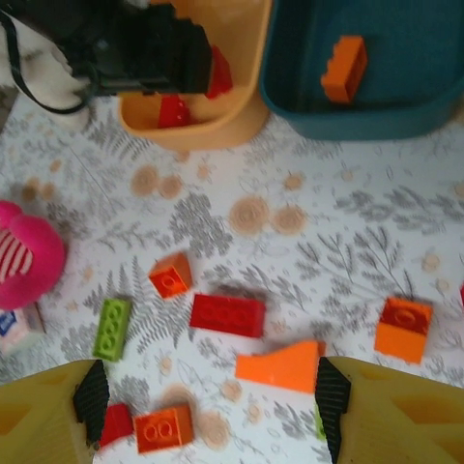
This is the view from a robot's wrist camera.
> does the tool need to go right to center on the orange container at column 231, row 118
Yes
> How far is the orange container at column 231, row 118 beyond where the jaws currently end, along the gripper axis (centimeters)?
Roughly 27.6 centimeters
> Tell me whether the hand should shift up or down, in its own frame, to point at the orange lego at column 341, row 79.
Up
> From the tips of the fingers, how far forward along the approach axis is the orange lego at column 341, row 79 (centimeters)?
Roughly 27.9 centimeters
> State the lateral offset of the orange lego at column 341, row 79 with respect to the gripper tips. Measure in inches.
4.6 inches to the right
